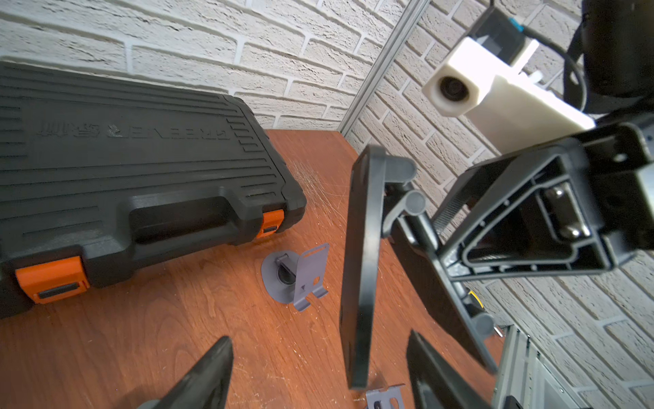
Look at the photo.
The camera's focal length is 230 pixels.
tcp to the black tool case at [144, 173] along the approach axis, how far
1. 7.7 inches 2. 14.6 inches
1. 7.7 inches

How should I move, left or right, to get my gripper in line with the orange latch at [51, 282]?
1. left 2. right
1. left

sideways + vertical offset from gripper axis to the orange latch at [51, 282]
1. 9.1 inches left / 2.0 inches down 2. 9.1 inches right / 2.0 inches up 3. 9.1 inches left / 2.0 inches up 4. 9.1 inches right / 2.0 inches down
1. 9.1 inches left / 2.0 inches down

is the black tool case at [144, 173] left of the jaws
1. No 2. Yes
2. Yes

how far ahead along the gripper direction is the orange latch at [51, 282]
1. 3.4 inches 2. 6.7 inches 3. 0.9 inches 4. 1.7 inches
1. 3.4 inches

